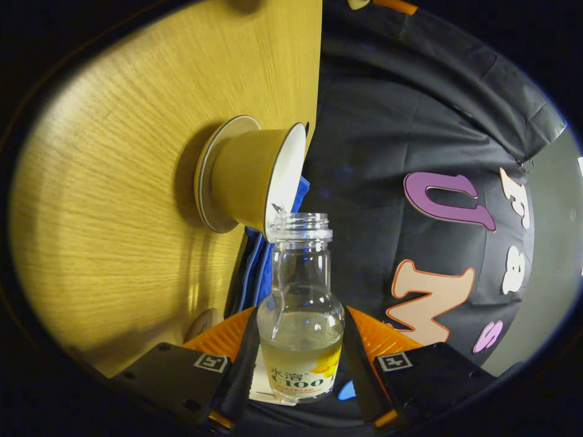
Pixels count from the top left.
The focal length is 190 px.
**What depth does the camera see the spot at (320, 97) at?
[1] 61 cm [2] 40 cm [3] 92 cm [4] 138 cm**
[1] 61 cm

**How far does the camera sit from the spot at (342, 229)?
[1] 55 cm [2] 115 cm [3] 26 cm**
[1] 55 cm

**90 cm — is the spot at (453, 233) closer than that to the camera?
[1] Yes [2] No**
[1] Yes

**how far apart the spot at (329, 192) and the spot at (212, 355)
[1] 62 cm [2] 120 cm**
[1] 62 cm

**Can you estimate how far the spot at (342, 229) is from the spot at (320, 97)?
[1] 20 cm [2] 36 cm [3] 65 cm [4] 118 cm**
[3] 65 cm

**Which object lies further away from the lens, the spot at (329, 192) or the spot at (427, 266)?
[1] the spot at (427, 266) [2] the spot at (329, 192)**
[2] the spot at (329, 192)

**20 cm — is the spot at (411, 282) closer than that to the camera?
[1] Yes [2] No**
[2] No

